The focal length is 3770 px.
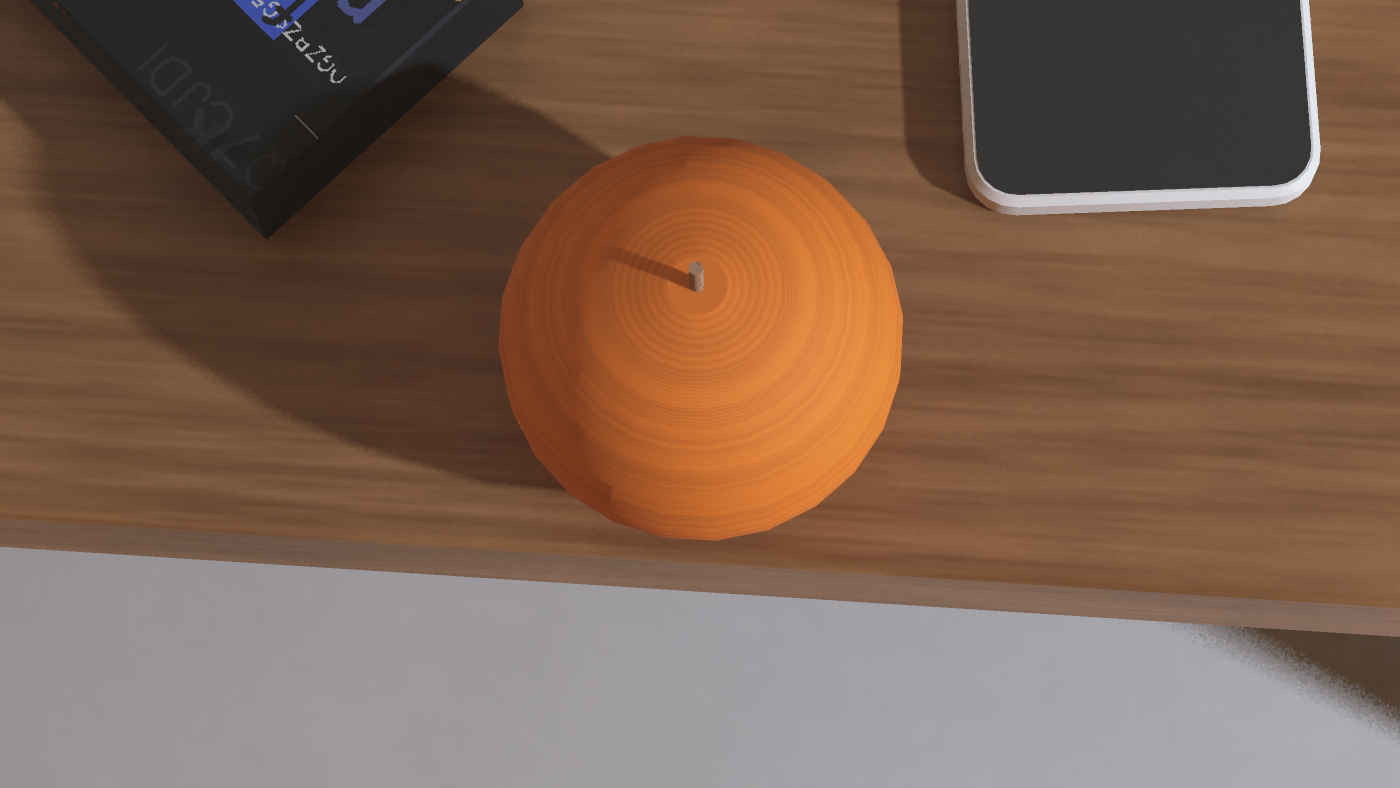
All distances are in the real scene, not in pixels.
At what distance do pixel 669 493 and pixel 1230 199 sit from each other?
0.437ft

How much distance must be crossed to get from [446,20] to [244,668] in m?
0.74

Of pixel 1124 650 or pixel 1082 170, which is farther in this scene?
pixel 1124 650

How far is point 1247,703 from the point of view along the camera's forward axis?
1.42 meters

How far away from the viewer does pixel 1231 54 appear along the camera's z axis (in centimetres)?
73.0

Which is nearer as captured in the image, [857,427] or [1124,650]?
[857,427]

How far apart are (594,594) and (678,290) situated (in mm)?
780

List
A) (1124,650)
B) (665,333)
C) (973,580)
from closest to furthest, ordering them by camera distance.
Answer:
(665,333) → (973,580) → (1124,650)

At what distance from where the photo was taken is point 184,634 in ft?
4.69

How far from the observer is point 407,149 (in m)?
0.74

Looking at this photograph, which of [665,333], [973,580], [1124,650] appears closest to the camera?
[665,333]

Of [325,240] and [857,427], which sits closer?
[857,427]

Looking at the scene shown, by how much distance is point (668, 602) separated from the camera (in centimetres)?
142.9

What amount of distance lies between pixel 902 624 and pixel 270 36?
743 mm

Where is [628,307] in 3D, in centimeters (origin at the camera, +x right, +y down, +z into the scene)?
(-1.2, -1.5, 65.8)

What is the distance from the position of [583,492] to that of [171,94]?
11.4 cm

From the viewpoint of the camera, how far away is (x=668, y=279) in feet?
2.16

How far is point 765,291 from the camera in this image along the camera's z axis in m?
0.66

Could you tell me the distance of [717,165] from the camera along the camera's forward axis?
2.202 ft

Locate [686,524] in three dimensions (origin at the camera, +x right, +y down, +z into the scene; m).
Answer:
(-0.002, 0.023, 0.675)

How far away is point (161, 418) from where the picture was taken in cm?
72.4

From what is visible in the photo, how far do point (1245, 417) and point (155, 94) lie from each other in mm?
216

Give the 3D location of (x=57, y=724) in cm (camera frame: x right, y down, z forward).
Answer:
(-24.2, 12.5, 142.2)
